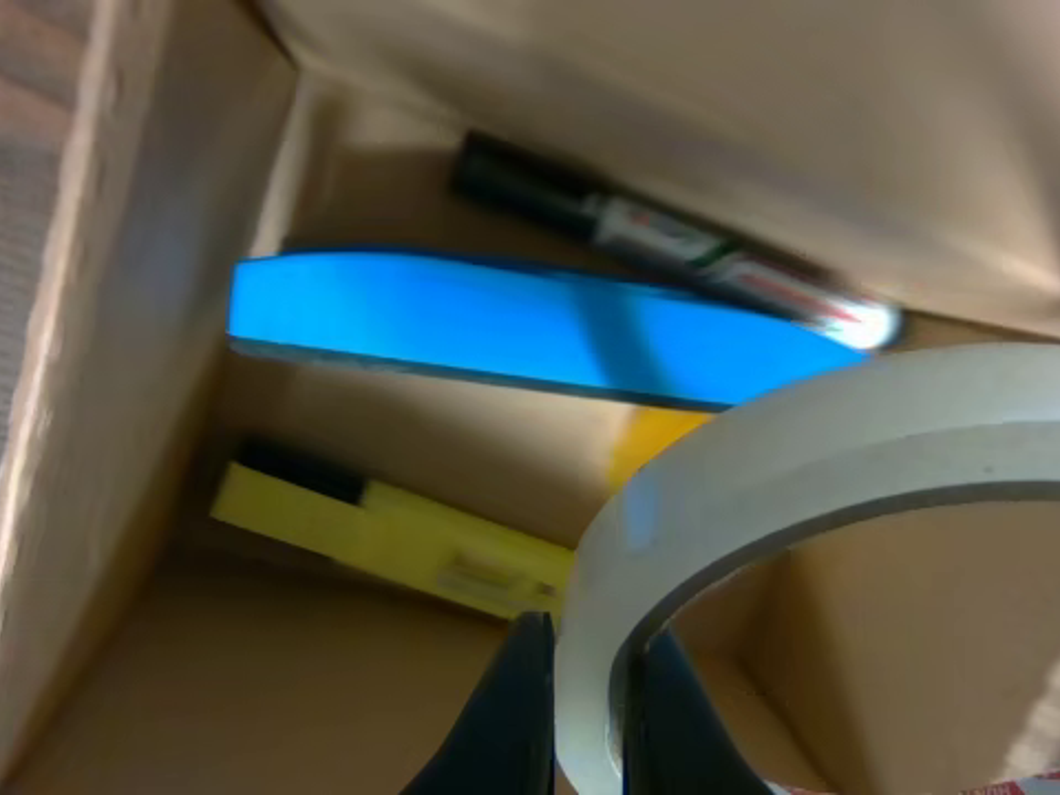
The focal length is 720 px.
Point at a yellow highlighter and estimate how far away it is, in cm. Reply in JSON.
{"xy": [292, 497], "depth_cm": 18.1}
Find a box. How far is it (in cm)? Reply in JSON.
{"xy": [188, 663], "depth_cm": 14.3}
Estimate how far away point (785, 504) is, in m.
0.07
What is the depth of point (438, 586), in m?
0.20
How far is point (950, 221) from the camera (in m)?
0.12
